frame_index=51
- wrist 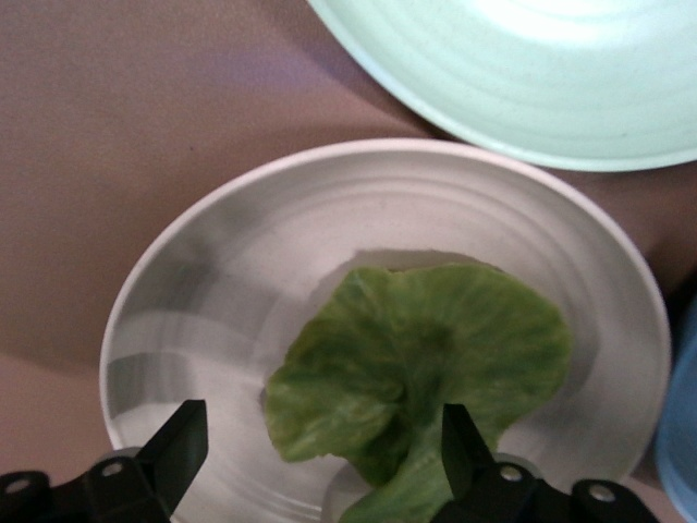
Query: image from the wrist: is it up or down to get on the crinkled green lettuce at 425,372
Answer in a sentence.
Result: I'd say up.
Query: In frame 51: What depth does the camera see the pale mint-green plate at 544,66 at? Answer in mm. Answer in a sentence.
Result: It's roughly 123 mm from the lens.
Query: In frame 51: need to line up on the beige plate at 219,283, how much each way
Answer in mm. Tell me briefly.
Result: Roughly 36 mm left and 57 mm up.
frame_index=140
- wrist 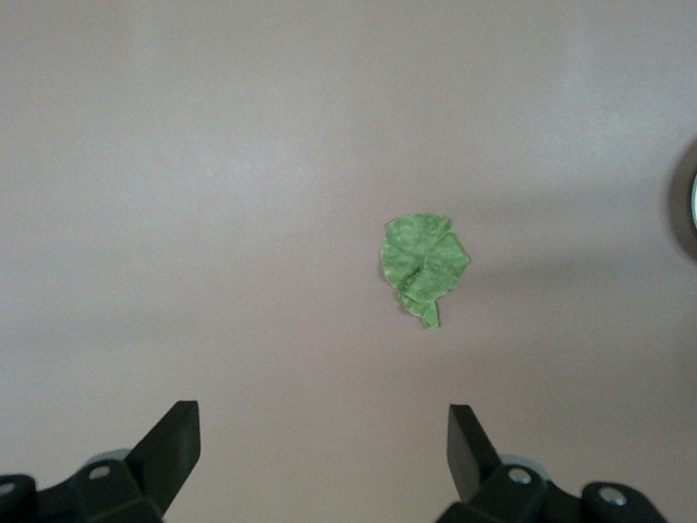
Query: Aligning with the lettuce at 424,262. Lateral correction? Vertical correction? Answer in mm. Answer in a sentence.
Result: Correction is 101 mm right and 35 mm up.
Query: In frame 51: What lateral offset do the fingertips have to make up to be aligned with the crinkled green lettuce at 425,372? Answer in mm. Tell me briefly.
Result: Should be 37 mm right.
